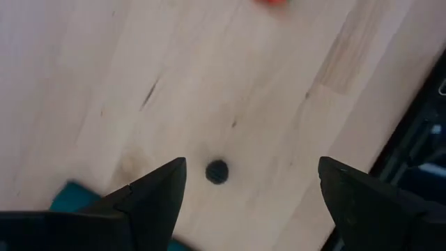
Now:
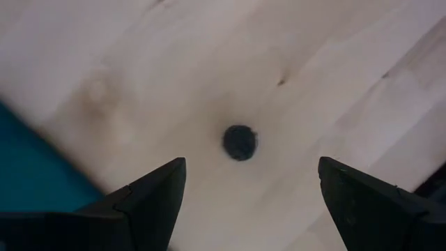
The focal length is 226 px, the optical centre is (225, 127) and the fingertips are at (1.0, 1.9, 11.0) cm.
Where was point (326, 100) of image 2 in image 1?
[269, 126]
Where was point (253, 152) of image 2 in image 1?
[227, 176]
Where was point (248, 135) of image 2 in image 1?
[222, 165]
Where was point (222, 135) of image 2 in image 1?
[205, 170]
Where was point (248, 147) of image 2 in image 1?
[223, 174]
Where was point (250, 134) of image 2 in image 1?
[223, 164]
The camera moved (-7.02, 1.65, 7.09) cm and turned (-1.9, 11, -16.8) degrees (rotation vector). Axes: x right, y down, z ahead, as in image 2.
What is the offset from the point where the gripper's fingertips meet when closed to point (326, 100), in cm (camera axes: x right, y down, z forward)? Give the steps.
Same point in image 1: (269, 126)
Lens distortion: small
With the camera's turn undone = (269, 126) rotated by (1.9, -11, 16.8) degrees = (225, 125)
Disparity in x = 225 - 326 = -101 px
Pixels from centre = 225 - 225 = 0 px
Depth = (focal length * move right - pixels from centre * move ahead) / disparity = (226 * (-7.02) - 0 * 7.09) / (-101) = (-1586.52 - 0) / (-101) = -1586.52 / (-101) = 15.7 cm
Right of the camera = (x - centre x) * depth / focal length = (326 - 225) * 15.7 / 226 = 7.0 cm
Down from the camera = (y - centre y) * depth / focal length = (100 - 127) * 15.7 / 226 = -1.9 cm
Offset = (right, down, depth) - fingertips = (7.0, -1.9, 15.7) - (1.0, 1.9, 11.0) = (6.0, -3.8, 4.7) cm
Between the fingers? no
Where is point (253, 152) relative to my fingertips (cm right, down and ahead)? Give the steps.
Same point in image 1: (227, 176)
Lens distortion: small
With the camera's turn undone = (227, 176) rotated by (1.9, -11, 16.8) degrees = (170, 161)
Disparity in x = 170 - 253 = -83 px
Pixels from centre = 170 - 225 = -55 px
Depth = (focal length * move right - pixels from centre * move ahead) / disparity = (226 * (-7.02) - (-55) * 7.09) / (-83) = (-1586.52 - (-389.95)) / (-83) = -1196.57 / (-83) = 14.4 cm
Right of the camera = (x - centre x) * depth / focal length = (253 - 225) * 14.4 / 226 = 1.8 cm
Down from the camera = (y - centre y) * depth / focal length = (152 - 127) * 14.4 / 226 = 1.6 cm
Offset = (right, down, depth) - fingertips = (1.8, 1.6, 14.4) - (1.0, 1.9, 11.0) = (0.8, -0.3, 3.4) cm
Between the fingers? no
